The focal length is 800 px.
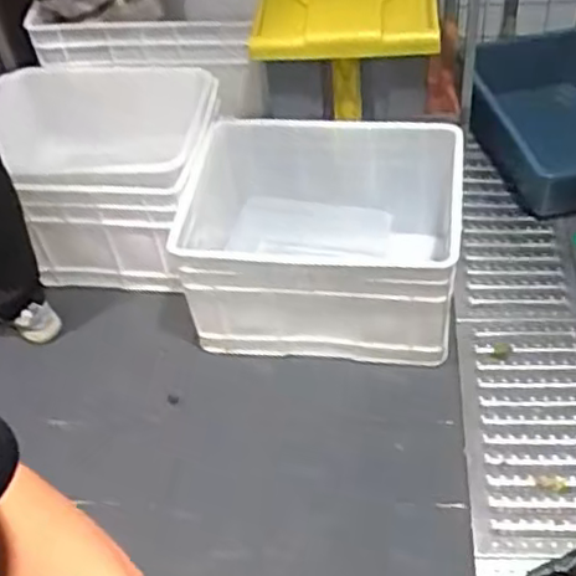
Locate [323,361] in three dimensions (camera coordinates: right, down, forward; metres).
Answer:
(0.084, 0.174, 1.847)

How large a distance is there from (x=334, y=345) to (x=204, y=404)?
1.078 ft

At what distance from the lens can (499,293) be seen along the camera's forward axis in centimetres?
197.0

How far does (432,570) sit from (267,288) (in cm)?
64.8

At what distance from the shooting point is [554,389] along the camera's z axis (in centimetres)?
173.3

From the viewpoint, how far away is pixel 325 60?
1866 millimetres

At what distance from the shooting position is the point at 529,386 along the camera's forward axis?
1.76 meters

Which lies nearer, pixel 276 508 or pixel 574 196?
pixel 276 508

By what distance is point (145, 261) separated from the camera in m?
2.01

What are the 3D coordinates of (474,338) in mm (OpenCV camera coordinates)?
(437, 120, 1852)

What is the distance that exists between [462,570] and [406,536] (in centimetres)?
12.6

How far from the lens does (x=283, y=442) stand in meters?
1.74

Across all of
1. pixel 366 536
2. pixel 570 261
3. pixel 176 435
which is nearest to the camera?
pixel 366 536

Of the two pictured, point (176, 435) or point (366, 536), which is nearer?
point (366, 536)

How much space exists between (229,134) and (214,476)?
82.9 centimetres

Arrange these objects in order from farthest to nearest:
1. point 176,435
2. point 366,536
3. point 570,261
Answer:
point 570,261, point 176,435, point 366,536

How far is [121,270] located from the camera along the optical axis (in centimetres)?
205.3

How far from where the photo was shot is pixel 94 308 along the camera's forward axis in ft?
6.87

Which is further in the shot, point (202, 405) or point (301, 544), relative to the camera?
point (202, 405)

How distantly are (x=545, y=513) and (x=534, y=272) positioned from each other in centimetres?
68.5

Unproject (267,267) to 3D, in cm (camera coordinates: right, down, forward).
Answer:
(-3.9, -3.8, 163.9)

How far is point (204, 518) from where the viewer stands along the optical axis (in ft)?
5.36

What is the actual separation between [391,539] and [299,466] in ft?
0.88
